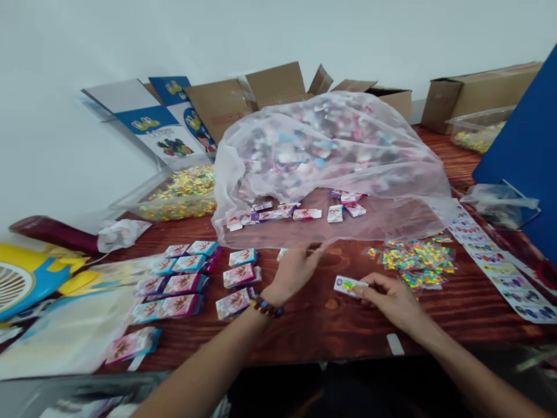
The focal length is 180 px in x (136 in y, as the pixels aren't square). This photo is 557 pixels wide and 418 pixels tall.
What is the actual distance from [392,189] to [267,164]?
450mm

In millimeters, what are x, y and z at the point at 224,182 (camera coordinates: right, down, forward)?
(-144, -100, 560)

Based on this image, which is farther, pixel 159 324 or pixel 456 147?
pixel 456 147

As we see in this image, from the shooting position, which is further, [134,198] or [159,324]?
[134,198]

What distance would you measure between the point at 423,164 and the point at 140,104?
103.9 centimetres

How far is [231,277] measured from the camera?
0.403 m

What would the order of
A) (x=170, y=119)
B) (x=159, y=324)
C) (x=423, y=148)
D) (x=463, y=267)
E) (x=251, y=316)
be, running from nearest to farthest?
(x=251, y=316)
(x=463, y=267)
(x=159, y=324)
(x=423, y=148)
(x=170, y=119)

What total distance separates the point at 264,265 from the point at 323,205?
27.8 centimetres

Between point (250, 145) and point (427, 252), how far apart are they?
2.219 ft

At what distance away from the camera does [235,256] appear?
1.530ft

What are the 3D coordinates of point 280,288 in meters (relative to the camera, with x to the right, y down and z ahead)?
(0.005, 0.160, 0.282)

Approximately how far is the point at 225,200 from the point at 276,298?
1.203 feet

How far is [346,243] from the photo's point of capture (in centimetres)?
43.0

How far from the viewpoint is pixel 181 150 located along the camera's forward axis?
964 mm

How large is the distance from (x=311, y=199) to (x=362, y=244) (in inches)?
10.62

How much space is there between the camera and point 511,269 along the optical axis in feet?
0.849

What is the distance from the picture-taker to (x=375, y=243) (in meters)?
0.398

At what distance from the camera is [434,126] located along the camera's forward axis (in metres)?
0.760

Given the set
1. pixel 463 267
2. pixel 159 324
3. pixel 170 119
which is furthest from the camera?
pixel 170 119

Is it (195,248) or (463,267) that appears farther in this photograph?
(195,248)

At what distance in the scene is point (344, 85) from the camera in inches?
31.59

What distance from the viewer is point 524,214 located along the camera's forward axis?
27.8 cm

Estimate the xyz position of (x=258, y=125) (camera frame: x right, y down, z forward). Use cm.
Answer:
(-6.7, -40.3, 69.0)
